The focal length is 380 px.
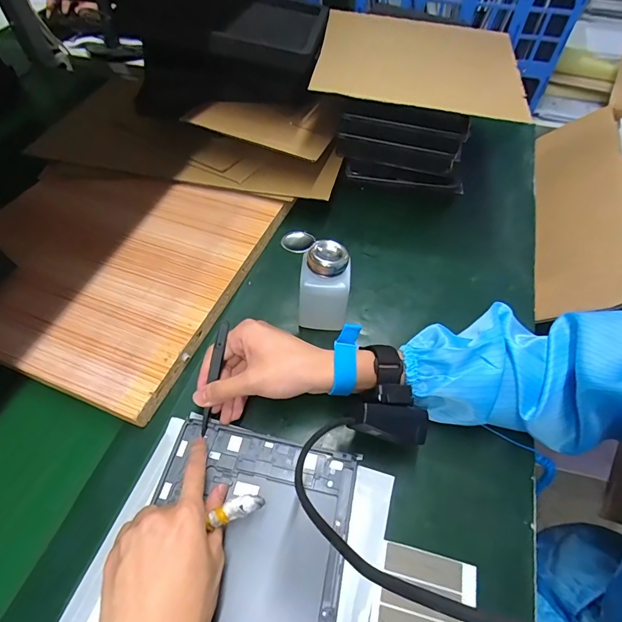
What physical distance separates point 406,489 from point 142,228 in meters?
0.446

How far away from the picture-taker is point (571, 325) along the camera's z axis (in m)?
0.347

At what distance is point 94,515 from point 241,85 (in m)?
0.552

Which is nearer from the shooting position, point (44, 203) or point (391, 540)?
point (391, 540)

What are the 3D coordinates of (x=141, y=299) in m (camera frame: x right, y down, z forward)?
(-0.195, -0.013, 0.439)

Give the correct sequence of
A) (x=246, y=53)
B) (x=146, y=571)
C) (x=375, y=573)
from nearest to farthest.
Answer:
1. (x=375, y=573)
2. (x=146, y=571)
3. (x=246, y=53)

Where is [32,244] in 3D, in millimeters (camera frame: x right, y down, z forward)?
(-354, -84, 486)

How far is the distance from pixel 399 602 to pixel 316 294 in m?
0.273

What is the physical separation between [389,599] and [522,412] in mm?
194

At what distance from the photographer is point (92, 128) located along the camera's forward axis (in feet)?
2.054

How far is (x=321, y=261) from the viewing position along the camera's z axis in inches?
14.45

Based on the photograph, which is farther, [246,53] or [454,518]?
[246,53]

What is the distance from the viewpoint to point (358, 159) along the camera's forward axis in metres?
0.562

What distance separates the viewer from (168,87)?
21.32 inches

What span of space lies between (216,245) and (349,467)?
30.8 cm

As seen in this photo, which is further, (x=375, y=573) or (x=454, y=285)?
(x=454, y=285)

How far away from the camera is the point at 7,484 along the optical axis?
1.173 feet

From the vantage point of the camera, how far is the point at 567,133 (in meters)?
0.667

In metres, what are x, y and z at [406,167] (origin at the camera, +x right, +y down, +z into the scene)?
(0.138, -0.207, 0.551)

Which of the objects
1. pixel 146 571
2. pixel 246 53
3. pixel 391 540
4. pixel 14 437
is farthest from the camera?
pixel 246 53

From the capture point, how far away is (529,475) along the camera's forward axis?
1.182 feet

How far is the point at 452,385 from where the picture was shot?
0.338m
